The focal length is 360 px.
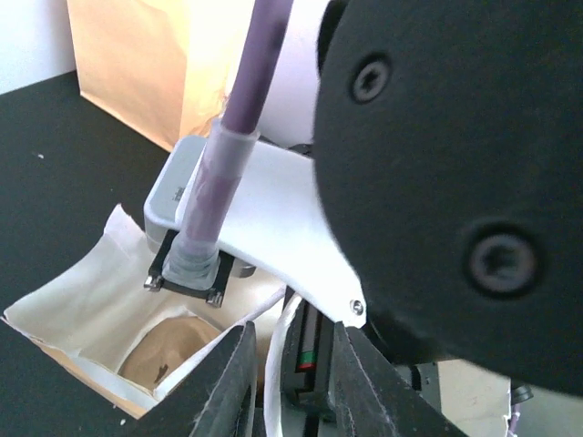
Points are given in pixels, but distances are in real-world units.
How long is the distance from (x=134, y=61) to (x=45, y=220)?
0.252 m

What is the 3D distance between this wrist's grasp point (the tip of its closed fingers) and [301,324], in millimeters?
32

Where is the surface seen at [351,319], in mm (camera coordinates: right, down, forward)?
(18, 31, 113)

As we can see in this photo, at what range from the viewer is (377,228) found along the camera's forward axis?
0.044 metres

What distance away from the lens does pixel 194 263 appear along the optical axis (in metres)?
0.110

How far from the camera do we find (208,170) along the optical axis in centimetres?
8.8

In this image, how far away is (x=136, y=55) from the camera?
0.501 m

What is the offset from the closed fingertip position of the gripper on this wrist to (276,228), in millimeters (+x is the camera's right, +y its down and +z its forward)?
(-6, -31, 16)

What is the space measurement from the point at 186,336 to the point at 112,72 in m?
0.417

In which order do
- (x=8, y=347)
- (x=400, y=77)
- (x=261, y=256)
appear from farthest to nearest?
(x=8, y=347) > (x=261, y=256) > (x=400, y=77)

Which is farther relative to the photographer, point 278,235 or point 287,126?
point 287,126

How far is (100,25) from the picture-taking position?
1.631 ft

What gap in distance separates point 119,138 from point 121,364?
0.369 meters

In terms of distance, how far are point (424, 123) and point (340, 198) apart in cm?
1.3

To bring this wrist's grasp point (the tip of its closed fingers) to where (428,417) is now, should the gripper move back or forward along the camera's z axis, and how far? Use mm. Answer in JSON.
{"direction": "back", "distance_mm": 44}

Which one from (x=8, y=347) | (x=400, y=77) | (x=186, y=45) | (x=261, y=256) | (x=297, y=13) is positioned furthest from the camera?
(x=297, y=13)

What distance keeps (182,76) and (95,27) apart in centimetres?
15.4

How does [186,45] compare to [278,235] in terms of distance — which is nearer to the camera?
[278,235]

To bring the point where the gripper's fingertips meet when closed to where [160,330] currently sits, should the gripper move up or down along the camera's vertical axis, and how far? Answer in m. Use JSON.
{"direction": "down", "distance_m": 0.087}

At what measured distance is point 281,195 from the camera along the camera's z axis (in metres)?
0.116

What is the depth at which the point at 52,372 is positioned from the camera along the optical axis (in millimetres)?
352

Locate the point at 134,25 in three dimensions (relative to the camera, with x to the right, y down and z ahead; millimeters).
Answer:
(-212, -260, 471)

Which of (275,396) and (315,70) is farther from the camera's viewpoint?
(315,70)

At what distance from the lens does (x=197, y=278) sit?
0.116 meters

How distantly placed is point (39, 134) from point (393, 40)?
63.5 centimetres

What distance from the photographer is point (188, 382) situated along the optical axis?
62 millimetres

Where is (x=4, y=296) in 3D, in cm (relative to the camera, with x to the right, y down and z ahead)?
(-31.1, 8.2, 38.1)
